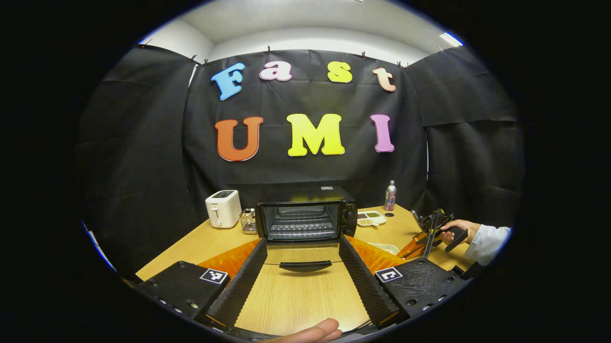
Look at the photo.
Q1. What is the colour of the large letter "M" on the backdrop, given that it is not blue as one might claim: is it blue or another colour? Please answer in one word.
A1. Yellow

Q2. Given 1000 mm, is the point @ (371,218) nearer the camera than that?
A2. yes

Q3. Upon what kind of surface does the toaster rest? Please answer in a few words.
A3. A light wooden tabletop

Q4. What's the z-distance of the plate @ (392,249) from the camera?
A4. 360 mm

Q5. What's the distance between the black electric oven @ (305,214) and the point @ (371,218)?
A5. 290 mm

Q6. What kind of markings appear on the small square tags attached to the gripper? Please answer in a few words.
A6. Black-and-white marker patterns

